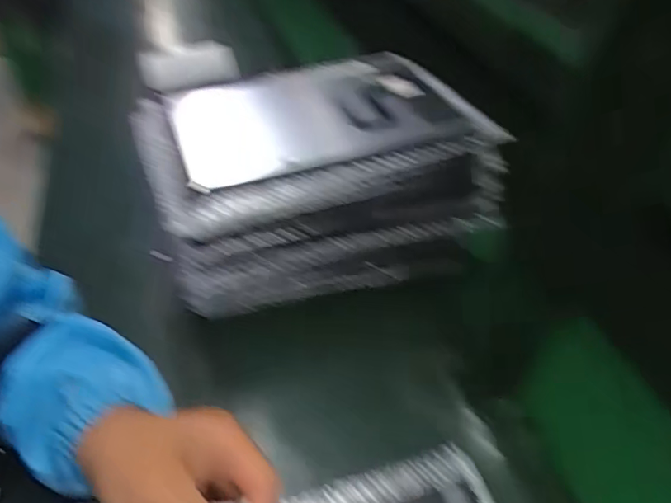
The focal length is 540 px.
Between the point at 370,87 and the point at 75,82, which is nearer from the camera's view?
the point at 370,87

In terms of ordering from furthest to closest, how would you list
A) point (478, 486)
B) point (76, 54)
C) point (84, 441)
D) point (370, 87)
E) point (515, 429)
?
1. point (76, 54)
2. point (370, 87)
3. point (515, 429)
4. point (478, 486)
5. point (84, 441)

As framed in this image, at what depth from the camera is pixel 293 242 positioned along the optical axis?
43.7cm

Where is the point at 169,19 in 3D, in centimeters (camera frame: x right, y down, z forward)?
(-55.1, -77.2, 177.8)

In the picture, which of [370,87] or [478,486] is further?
[370,87]

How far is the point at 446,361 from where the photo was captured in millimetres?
474

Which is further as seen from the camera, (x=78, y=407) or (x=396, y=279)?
(x=396, y=279)

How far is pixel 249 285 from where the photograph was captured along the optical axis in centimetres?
46.0

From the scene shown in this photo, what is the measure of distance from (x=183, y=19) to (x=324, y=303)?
1535mm

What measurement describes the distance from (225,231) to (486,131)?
0.24m

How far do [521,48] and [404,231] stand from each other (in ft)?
2.59

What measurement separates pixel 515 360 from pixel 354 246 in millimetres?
168

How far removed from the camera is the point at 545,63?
1.12 m

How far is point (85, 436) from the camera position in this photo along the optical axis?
1.024ft

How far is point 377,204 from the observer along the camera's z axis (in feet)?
1.43

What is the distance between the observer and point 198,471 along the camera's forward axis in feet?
0.94

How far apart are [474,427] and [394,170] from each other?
21.0cm

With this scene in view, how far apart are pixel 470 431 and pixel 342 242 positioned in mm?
183

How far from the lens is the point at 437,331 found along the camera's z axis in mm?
473

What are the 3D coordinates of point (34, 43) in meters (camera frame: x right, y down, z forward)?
(-0.670, -0.464, 1.191)

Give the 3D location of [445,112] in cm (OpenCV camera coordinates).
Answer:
(9.6, -12.2, 46.8)

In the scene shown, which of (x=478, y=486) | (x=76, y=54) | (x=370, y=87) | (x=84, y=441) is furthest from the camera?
(x=76, y=54)

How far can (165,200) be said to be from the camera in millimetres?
403
